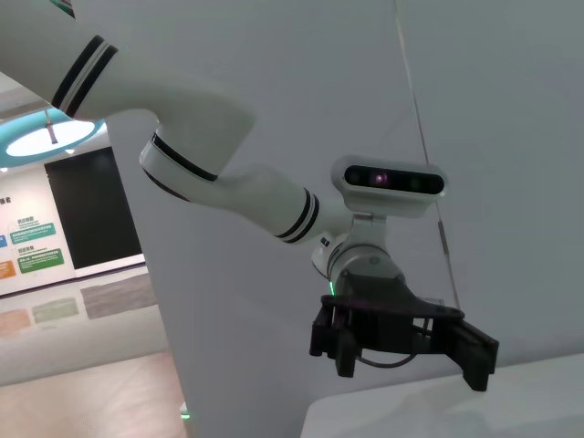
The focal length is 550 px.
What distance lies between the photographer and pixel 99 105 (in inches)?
16.12

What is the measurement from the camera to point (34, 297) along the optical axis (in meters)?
5.225

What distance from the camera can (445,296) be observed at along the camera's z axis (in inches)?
29.03

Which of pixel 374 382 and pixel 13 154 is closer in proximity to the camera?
pixel 374 382

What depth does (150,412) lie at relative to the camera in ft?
9.104

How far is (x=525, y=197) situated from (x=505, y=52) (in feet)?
0.602

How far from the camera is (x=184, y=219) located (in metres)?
0.750

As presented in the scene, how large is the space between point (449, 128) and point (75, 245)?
4753 mm

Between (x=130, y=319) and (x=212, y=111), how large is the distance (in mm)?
4488

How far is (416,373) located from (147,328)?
3826mm

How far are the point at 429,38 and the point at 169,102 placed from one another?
0.401 m

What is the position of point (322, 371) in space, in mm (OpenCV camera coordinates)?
(33, 207, 758)

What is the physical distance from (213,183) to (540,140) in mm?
449

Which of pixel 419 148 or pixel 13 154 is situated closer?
pixel 419 148

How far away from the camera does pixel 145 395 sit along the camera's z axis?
9.951 feet

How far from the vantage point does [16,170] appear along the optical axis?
5.115 m

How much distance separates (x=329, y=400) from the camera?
2.459 ft

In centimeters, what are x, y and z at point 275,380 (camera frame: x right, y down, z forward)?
(-3.2, 22.1, 76.5)

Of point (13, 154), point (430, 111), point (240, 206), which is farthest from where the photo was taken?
point (13, 154)

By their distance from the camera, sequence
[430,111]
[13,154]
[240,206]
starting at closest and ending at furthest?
1. [240,206]
2. [430,111]
3. [13,154]

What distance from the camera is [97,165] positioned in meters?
4.771

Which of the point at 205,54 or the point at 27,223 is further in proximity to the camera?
the point at 27,223

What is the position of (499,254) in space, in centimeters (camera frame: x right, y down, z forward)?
(26.2, 4.4, 72.4)
